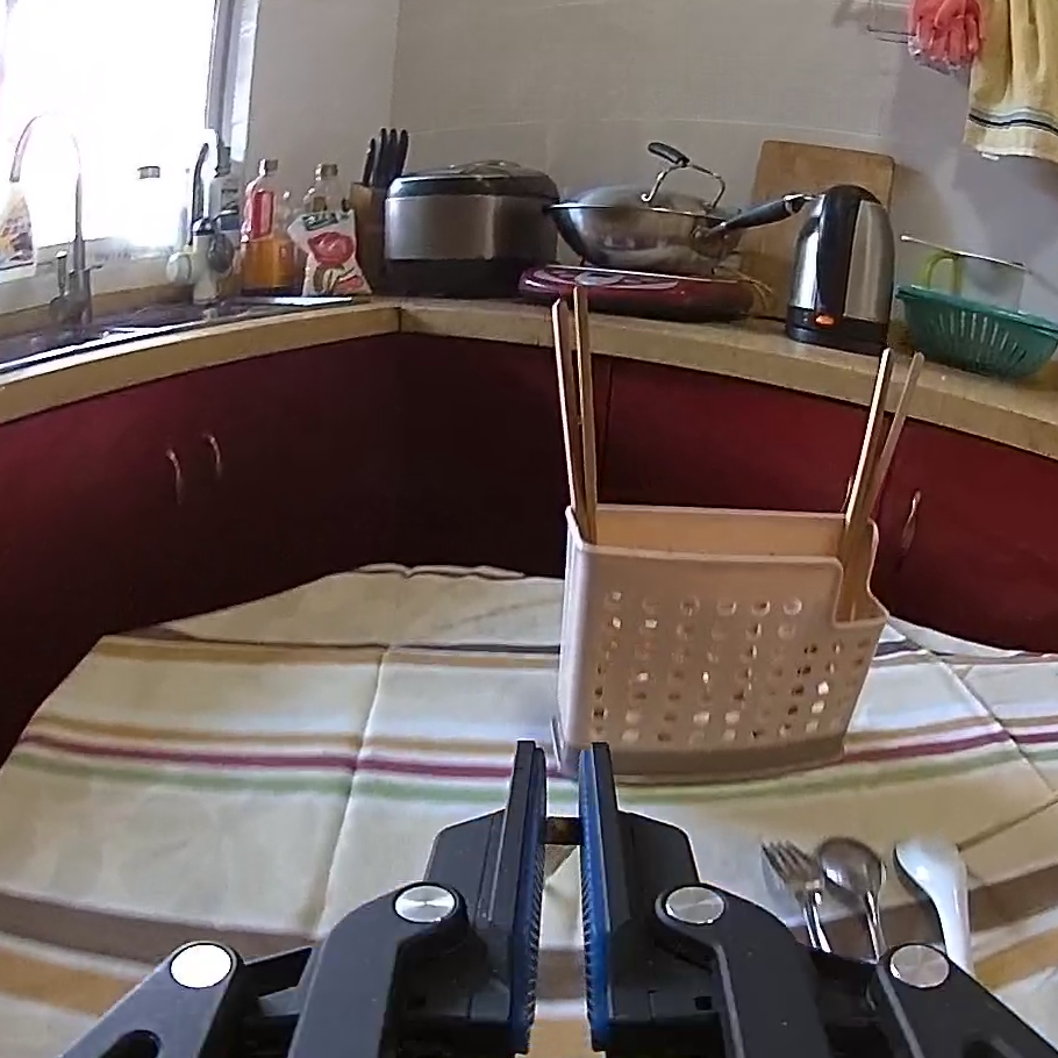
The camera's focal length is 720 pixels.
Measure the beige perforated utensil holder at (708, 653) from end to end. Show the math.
True span ≈ 15.4 cm
Edges: (716, 777), (727, 511)
Span in pixels = √((727 − 716)² + (777 − 511)²) = 266 px
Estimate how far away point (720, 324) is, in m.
0.988
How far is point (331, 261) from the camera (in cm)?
113.3
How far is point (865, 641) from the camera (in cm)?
38.3
